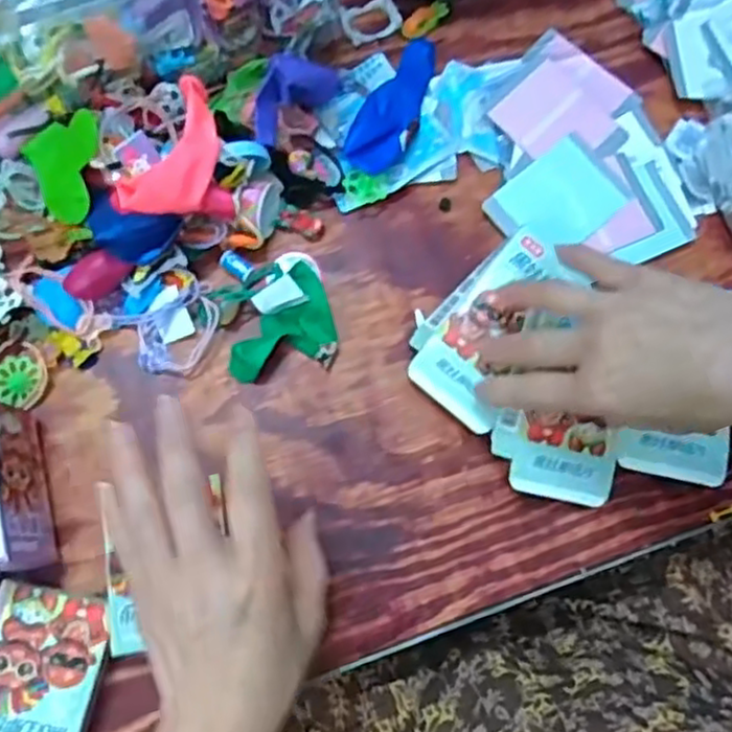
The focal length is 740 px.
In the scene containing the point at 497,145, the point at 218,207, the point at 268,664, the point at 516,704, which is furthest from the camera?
the point at 497,145

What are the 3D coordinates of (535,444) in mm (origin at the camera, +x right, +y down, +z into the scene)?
(101, 47, 445)

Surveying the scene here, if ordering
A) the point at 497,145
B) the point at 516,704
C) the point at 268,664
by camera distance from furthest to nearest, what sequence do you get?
the point at 497,145
the point at 516,704
the point at 268,664

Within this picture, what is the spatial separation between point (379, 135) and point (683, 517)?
31.9 centimetres

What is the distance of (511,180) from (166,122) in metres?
0.233

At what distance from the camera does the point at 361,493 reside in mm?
462

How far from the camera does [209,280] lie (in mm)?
501

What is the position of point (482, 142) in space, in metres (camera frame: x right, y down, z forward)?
(0.083, -0.159, 0.530)

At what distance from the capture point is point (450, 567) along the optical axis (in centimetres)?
45.2

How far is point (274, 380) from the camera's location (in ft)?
1.586

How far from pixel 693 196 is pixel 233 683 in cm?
43.6

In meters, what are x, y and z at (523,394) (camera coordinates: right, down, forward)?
(0.088, 0.016, 0.417)

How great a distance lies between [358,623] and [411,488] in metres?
0.086

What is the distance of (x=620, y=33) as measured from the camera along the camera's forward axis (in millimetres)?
566

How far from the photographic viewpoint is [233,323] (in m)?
0.498

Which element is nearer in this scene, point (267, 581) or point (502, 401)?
point (267, 581)

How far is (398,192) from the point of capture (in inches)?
20.43

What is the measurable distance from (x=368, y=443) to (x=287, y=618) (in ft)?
0.482

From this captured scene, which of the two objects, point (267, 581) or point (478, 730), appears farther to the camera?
point (478, 730)

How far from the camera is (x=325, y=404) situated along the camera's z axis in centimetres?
47.9

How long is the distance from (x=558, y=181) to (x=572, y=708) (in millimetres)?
333

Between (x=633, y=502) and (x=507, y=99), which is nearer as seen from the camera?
(x=633, y=502)

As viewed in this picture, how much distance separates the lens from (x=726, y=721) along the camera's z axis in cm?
37.6
